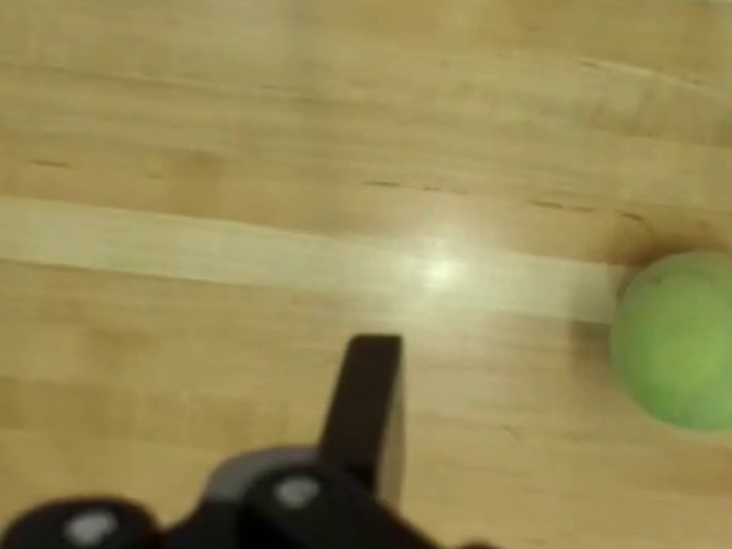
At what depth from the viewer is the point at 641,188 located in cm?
40.2

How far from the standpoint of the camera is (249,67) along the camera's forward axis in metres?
0.394

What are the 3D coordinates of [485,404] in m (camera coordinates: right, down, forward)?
(0.049, 0.053, 0.450)

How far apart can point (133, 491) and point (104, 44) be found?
0.622 ft

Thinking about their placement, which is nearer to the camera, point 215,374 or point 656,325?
point 656,325

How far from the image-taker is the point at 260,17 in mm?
386

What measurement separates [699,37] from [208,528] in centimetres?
30.9

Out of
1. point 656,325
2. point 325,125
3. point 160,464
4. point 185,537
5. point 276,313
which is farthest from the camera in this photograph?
point 160,464

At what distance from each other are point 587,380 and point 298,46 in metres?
0.173

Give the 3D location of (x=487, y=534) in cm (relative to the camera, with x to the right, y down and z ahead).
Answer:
(5.3, 11.2, 48.0)

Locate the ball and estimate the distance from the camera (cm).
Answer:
(700,342), 36.6 cm

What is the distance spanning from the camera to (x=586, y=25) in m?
0.377

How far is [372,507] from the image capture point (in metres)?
0.112

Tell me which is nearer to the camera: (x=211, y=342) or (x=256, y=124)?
(x=256, y=124)

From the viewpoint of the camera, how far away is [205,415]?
0.461 metres

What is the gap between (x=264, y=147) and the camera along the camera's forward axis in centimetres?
40.6

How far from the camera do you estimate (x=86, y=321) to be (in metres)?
0.444

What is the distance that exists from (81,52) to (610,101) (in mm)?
183
